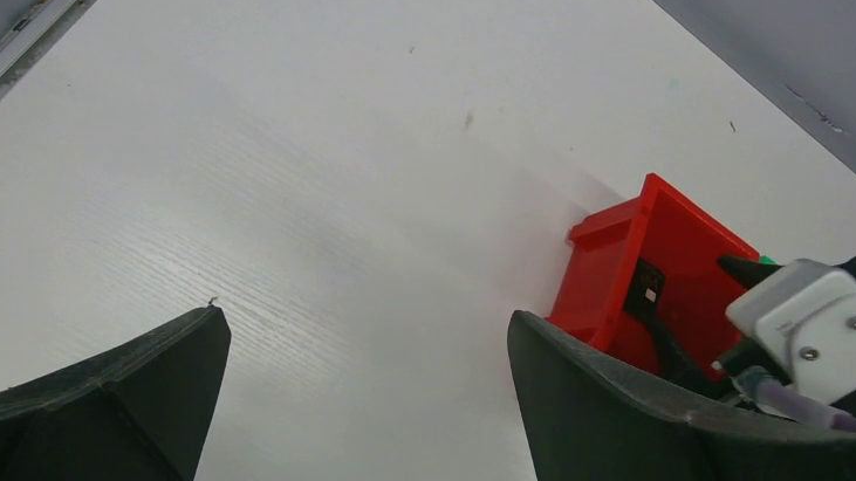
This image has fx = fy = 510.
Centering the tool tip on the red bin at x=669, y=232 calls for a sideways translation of 23.1 centimeters to the right.
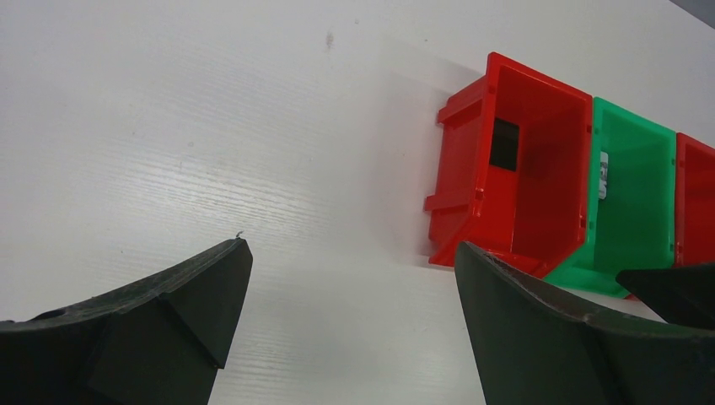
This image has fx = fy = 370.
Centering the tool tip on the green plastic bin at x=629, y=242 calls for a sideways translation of 29.1 centimeters to the right.
